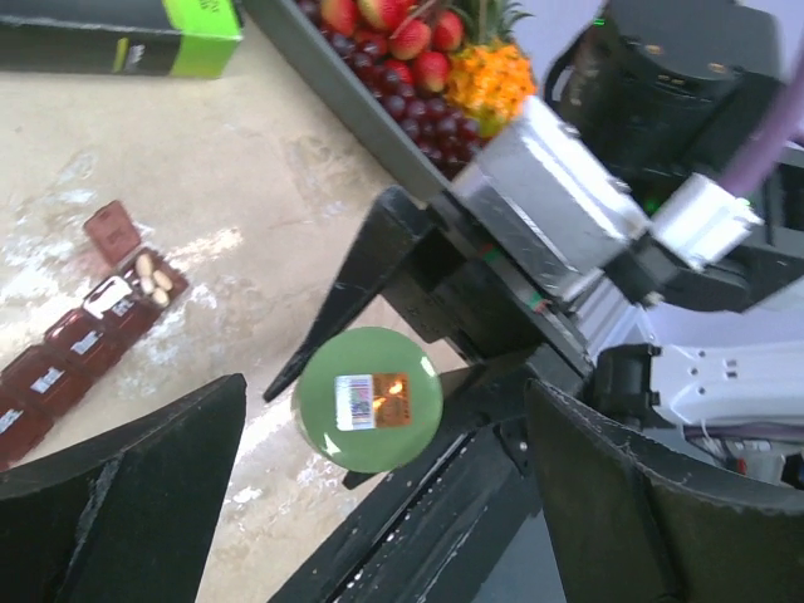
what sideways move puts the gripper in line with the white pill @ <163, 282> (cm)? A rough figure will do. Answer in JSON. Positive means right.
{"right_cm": -16}
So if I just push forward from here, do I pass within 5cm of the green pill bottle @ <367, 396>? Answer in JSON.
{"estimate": true}
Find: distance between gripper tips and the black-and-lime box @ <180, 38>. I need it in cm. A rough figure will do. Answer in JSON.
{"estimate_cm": 32}
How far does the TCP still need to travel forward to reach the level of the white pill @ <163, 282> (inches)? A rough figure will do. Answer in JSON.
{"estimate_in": 6}
